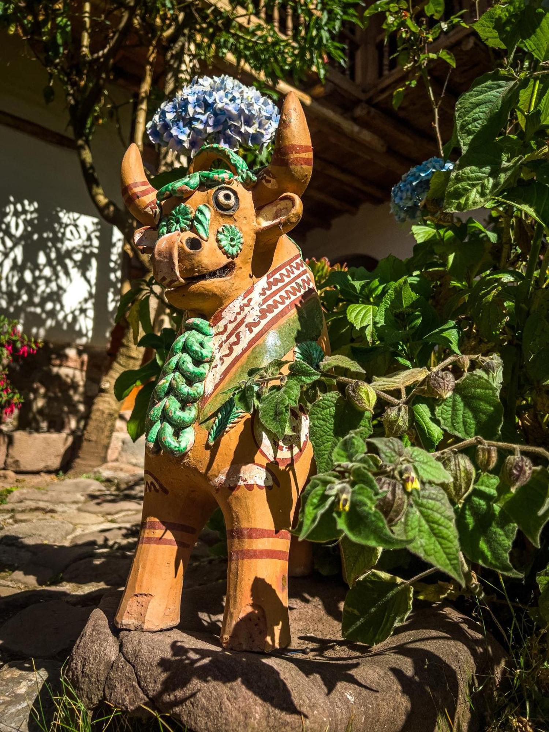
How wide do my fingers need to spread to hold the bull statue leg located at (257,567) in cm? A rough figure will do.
7 centimeters
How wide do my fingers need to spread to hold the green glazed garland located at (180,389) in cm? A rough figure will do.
6 centimeters
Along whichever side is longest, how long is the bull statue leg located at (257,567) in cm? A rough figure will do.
18 centimeters
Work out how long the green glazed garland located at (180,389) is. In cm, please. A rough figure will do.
16 centimeters
